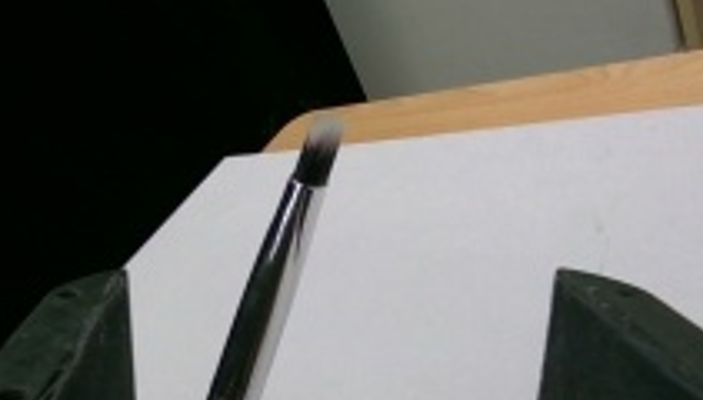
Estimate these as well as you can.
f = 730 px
Any idea how far pixel (511, 218) is from pixel (34, 375)? Use inches.
Answer:
13.4
What's the distance between pixel (244, 348) and pixel (441, 365)? Use inches.
Answer:
9.0
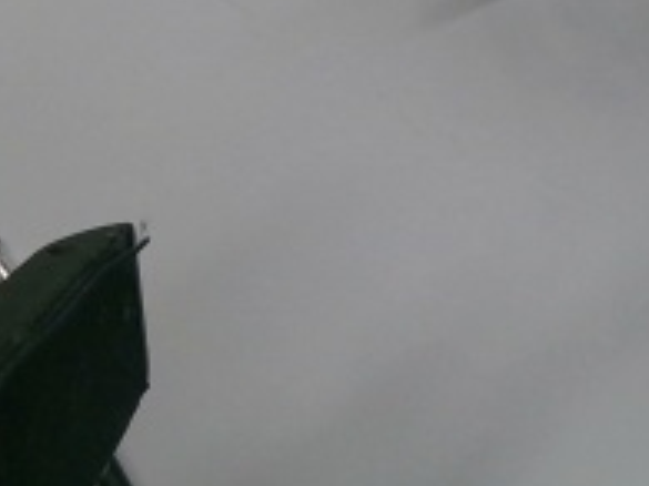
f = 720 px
Any idea how far pixel (597, 234) is from pixel (554, 471)? Use inches.
Answer:
3.4
What's the distance between pixel (590, 14) and pixel (111, 158)? Use inches.
Answer:
8.5
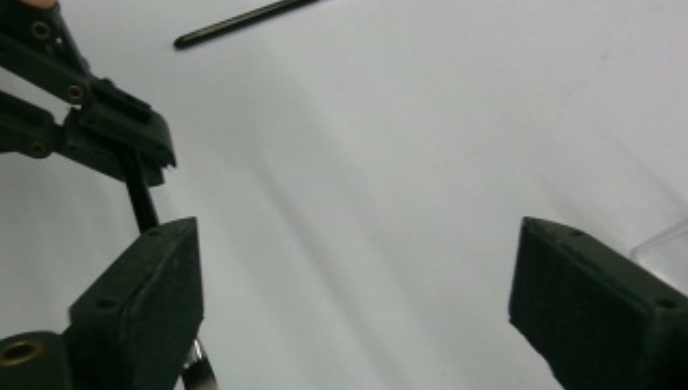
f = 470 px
Any idea how far pixel (258, 213) is from pixel (633, 232)? Use inches.
Answer:
8.2
What's the distance between pixel (374, 106) and pixel (476, 305)? Use inches.
Answer:
5.2
